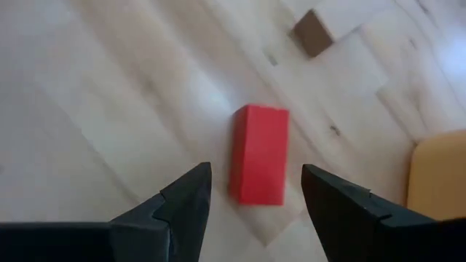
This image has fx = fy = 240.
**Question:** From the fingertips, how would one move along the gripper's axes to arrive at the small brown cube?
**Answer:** right: 1.8 inches, up: 2.5 inches and forward: 3.5 inches

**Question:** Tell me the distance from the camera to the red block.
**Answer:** around 5.5 inches

